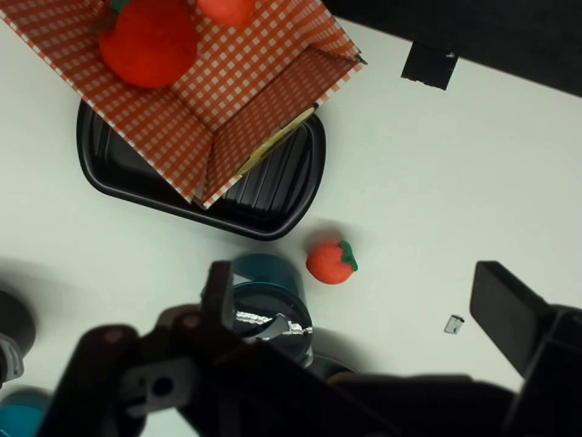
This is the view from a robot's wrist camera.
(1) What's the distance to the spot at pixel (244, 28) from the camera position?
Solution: 41.5 centimetres
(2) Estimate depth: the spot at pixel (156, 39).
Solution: 34.8 centimetres
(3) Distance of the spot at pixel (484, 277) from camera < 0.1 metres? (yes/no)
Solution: no
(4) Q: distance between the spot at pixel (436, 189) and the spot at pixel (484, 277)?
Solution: 37.9 centimetres
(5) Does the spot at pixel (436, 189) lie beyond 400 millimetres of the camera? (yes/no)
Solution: yes
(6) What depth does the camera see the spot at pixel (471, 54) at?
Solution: 121.7 centimetres
